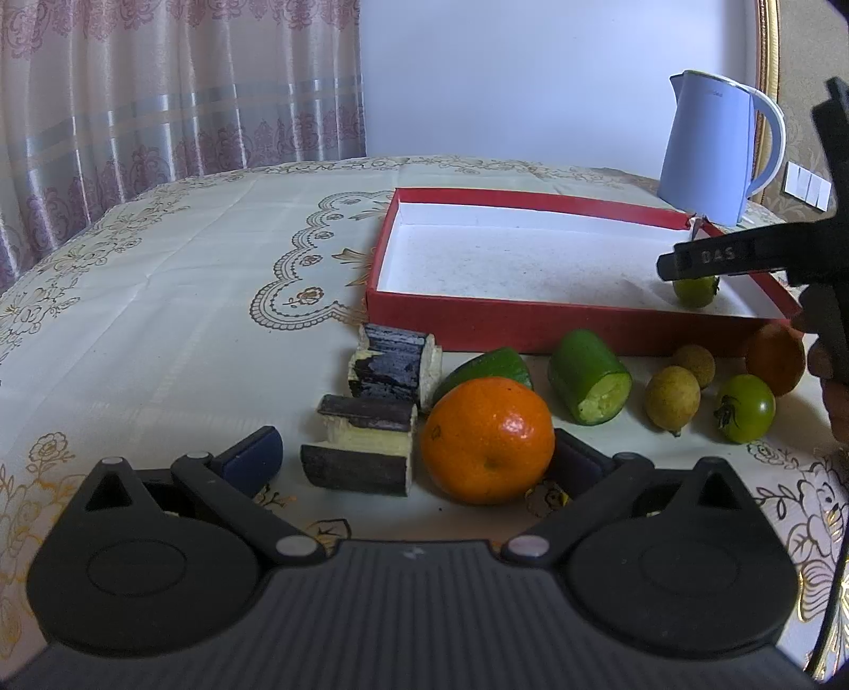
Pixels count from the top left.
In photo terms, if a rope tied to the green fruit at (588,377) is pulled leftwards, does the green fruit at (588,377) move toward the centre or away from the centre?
toward the centre
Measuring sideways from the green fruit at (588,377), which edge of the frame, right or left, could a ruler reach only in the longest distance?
left
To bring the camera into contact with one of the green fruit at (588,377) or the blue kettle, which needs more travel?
the blue kettle
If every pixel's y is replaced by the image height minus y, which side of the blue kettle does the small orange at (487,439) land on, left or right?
left
